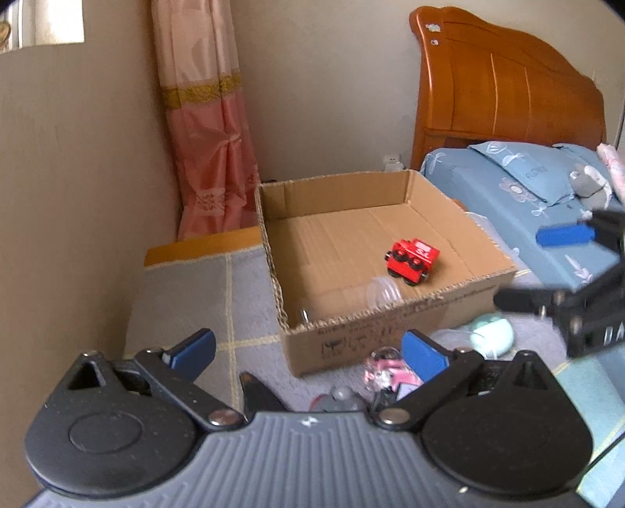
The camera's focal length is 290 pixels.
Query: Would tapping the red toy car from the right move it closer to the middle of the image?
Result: yes
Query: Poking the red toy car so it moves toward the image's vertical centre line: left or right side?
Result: right
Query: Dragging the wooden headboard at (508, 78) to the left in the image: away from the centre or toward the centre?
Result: toward the centre
